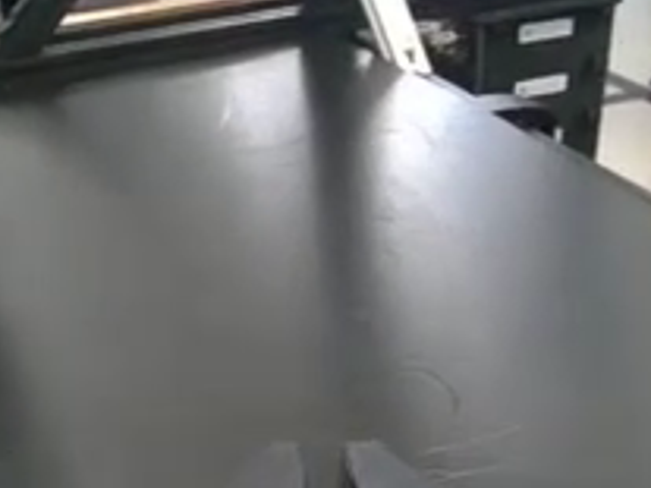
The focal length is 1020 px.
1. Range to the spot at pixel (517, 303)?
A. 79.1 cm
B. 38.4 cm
B
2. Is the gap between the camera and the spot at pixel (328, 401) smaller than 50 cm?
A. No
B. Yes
B
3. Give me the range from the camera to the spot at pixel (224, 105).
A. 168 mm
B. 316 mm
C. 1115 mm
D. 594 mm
D
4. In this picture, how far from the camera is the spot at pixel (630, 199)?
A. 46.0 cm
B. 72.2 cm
A
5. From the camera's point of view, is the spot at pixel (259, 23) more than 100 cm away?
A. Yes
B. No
B
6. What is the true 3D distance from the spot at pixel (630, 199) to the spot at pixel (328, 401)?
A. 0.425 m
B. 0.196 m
B
